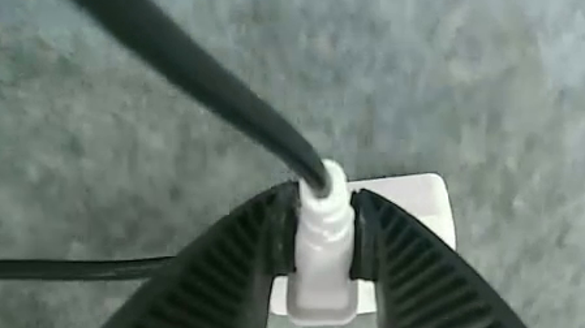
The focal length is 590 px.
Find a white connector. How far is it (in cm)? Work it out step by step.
Pixel: (321, 289)
Endpoints: (296, 242), (353, 242)
Apparent span = 353 - 296 = 57 px
Actual span ≈ 1.2 cm
Depth = focal length × actual span / apparent span = 590 × 1.2 / 57 = 12.4 cm
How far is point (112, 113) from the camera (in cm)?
14.1
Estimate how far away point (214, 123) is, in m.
0.143
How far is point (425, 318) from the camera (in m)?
0.093
